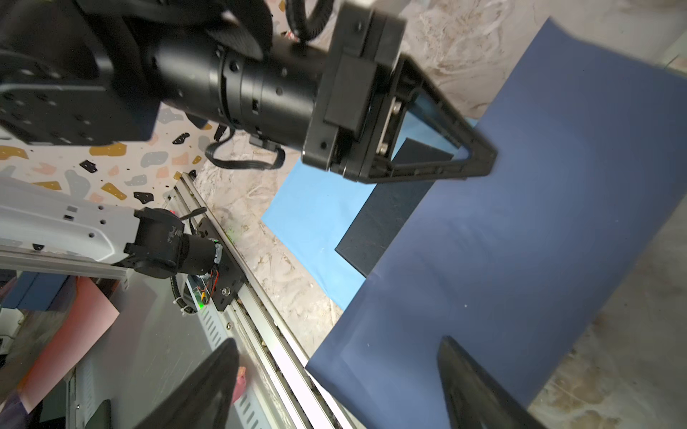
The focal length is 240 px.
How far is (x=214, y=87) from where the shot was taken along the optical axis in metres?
0.132

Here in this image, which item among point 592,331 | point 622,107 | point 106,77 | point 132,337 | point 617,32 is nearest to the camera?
point 106,77

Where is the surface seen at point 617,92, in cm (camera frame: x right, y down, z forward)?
(16.3, -6.6, 14.1)

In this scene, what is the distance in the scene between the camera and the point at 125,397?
47.5cm

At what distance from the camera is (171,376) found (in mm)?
424

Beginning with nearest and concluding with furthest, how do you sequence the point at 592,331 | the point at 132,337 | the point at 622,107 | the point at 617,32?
the point at 622,107 → the point at 592,331 → the point at 617,32 → the point at 132,337

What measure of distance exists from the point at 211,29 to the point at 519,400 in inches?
9.76

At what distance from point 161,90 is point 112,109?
2.7 centimetres

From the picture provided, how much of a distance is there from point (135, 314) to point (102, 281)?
208 millimetres

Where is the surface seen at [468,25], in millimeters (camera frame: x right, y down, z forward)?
(180, -242, 333)

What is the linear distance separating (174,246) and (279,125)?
333 millimetres

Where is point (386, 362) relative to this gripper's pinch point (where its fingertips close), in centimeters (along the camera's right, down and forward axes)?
(3.0, 3.4, 5.0)

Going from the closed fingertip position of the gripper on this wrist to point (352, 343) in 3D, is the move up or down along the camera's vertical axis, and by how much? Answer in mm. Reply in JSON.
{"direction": "down", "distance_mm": 26}

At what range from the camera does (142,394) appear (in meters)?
0.450

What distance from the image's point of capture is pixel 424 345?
14.2 centimetres

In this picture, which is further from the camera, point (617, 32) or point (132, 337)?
point (132, 337)

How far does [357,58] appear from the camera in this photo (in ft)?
0.336

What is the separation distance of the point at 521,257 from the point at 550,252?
0.049ft

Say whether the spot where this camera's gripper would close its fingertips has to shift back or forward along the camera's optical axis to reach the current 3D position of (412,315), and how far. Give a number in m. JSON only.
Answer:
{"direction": "forward", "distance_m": 0.052}

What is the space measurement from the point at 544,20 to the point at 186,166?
757 mm

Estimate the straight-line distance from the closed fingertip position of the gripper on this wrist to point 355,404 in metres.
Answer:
0.075

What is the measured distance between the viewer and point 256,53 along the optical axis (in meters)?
0.124

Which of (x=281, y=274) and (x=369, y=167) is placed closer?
(x=369, y=167)

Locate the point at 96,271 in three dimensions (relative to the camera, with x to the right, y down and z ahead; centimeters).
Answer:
(-60.0, 13.7, 59.4)

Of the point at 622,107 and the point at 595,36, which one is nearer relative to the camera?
the point at 622,107

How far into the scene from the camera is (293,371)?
0.309m

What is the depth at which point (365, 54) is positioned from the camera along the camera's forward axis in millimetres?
104
